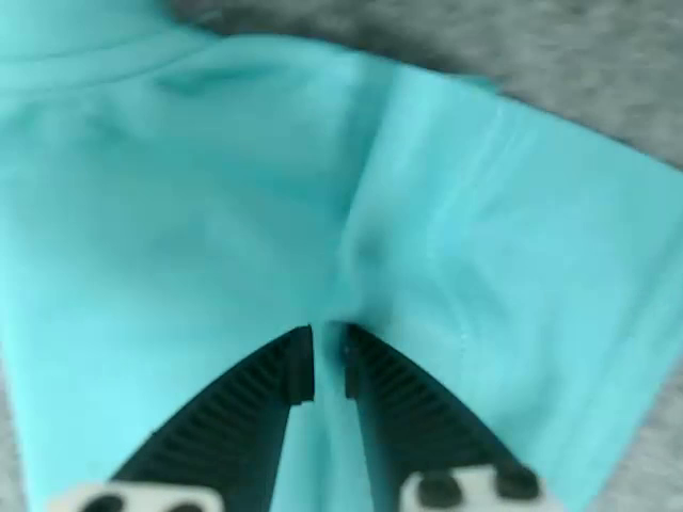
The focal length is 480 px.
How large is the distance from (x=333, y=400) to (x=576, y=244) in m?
0.082

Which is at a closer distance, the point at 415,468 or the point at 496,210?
the point at 415,468

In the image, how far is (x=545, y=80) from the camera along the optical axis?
127 millimetres

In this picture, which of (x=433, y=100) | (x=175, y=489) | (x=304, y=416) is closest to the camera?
(x=175, y=489)

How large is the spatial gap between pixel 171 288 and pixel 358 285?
5.4cm

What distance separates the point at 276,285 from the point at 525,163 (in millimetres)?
75

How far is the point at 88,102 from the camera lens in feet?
0.410

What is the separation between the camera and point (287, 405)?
0.376ft

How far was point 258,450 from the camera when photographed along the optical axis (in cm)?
9.1

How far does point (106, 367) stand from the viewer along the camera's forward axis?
14.7 cm

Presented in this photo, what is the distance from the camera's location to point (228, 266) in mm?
136

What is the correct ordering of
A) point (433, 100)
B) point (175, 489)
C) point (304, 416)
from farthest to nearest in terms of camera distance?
point (304, 416) > point (433, 100) > point (175, 489)

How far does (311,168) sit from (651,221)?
0.310 feet

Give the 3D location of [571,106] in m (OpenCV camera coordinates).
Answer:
(0.061, -0.040, 0.128)

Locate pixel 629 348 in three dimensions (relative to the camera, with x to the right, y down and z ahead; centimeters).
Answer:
(8.6, 2.7, 14.4)

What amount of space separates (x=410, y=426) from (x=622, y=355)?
0.295 feet

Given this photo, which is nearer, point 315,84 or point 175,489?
point 175,489

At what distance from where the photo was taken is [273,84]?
0.121 meters

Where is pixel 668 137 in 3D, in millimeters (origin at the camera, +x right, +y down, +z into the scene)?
(87, -32, 127)

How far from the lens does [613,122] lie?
0.420 ft

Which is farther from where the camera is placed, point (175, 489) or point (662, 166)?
point (662, 166)

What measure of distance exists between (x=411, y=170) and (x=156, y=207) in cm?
7.0

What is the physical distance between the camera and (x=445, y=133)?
4.83 inches
